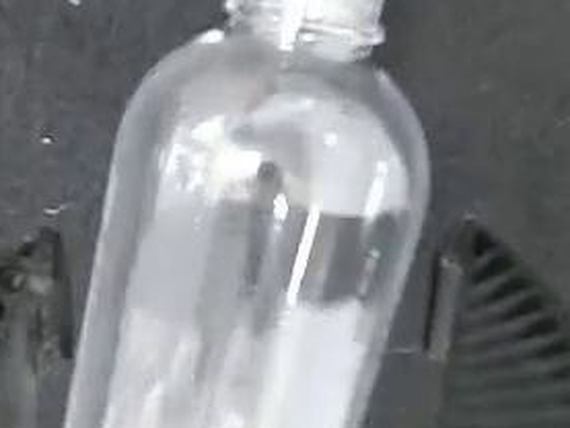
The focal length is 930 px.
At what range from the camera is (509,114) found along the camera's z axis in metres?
0.156

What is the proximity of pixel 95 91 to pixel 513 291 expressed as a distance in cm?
6.5

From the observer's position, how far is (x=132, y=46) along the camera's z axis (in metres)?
0.137

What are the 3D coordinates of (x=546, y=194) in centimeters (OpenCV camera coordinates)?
(4.3, -0.4, 16.4)

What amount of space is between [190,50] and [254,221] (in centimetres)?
3.0

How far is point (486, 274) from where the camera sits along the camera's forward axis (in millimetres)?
122

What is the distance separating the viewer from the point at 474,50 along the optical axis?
0.494 feet

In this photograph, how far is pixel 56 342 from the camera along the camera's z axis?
0.119 meters

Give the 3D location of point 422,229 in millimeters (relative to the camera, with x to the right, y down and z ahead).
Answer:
(22, 2, 160)

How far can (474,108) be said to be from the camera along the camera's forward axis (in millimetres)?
154

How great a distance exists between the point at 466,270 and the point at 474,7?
4.7 cm

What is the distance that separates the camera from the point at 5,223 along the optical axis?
0.470 ft

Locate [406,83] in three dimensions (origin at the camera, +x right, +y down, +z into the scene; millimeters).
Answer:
(19, -21, 150)

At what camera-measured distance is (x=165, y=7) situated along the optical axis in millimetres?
136

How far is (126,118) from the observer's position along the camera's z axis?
0.139m
